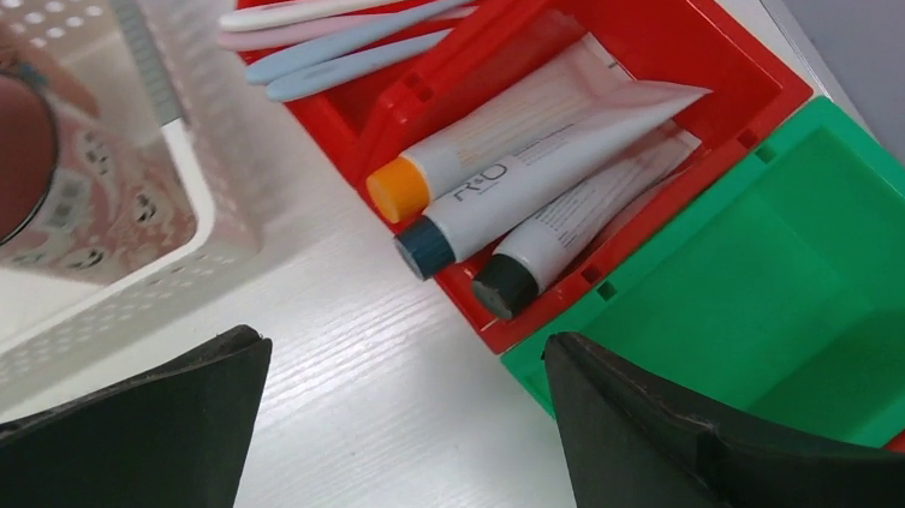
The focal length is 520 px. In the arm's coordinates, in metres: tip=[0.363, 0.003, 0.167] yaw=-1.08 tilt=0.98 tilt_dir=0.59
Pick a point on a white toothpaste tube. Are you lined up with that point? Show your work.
White toothpaste tube: at (529, 178)
Where the gripper would land if lowered straight down: (449, 332)
Error right in the image ≈ 0.044 m
Error up in the image ≈ 0.073 m
Image right, in the arm's axes = (cos(yaw), sin(yaw)) = (cos(-1.08), sin(-1.08)) = (0.471, -0.882)
Image up, in the arm's axes = (-sin(yaw), cos(yaw)) = (0.882, 0.471)
Move = error right × image right + error up × image up = 0.044 × (0.471, -0.882) + 0.073 × (0.882, 0.471) = (0.085, -0.004) m
New position = tip + move = (0.363, 0.003) + (0.085, -0.004) = (0.448, -0.001) m
Distance to move = √(0.085² + (-0.004)²) = 0.085 m
Lined up (within 0.02 m)? 0.085 ≥ 0.02, so no
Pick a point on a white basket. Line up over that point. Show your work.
White basket: at (87, 24)
Where the gripper would land if lowered straight down: (449, 332)
Error right in the image ≈ -0.237 m
Error up in the image ≈ 0.201 m
Image right, in the arm's axes = (cos(yaw), sin(yaw)) = (cos(-1.08), sin(-1.08)) = (0.471, -0.882)
Image up, in the arm's axes = (-sin(yaw), cos(yaw)) = (0.882, 0.471)
Move = error right × image right + error up × image up = -0.237 × (0.471, -0.882) + 0.201 × (0.882, 0.471) = (0.066, 0.304) m
New position = tip + move = (0.363, 0.003) + (0.066, 0.304) = (0.429, 0.307) m
Distance to move = √(0.066² + 0.304²) = 0.311 m
Lined up already (within 0.02 m)? 0.311 ≥ 0.02, so no
